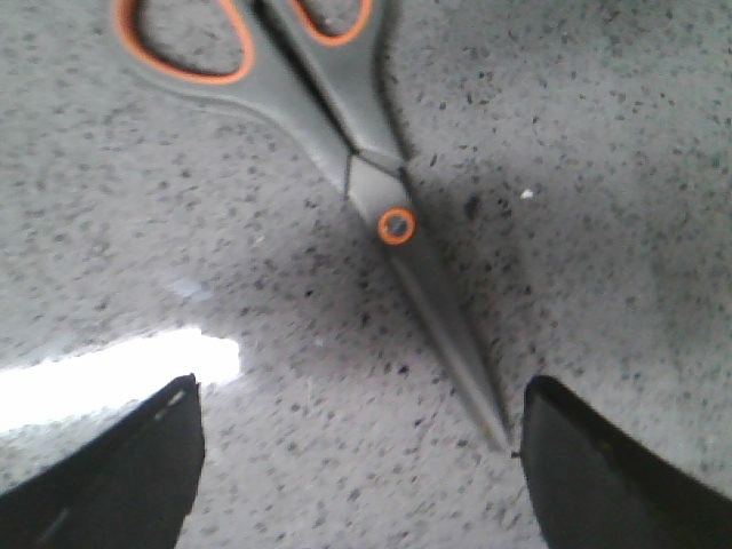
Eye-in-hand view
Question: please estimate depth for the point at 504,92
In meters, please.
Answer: About 0.177 meters.

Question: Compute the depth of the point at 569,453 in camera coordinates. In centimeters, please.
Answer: I'd estimate 9.5 centimeters.

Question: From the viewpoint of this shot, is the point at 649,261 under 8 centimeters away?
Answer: No

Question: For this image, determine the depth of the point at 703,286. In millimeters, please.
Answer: The point at 703,286 sits about 184 millimeters away.

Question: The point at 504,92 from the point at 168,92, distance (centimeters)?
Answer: Looks like 10.4 centimeters.

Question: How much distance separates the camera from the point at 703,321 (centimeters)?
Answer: 18.5 centimeters.

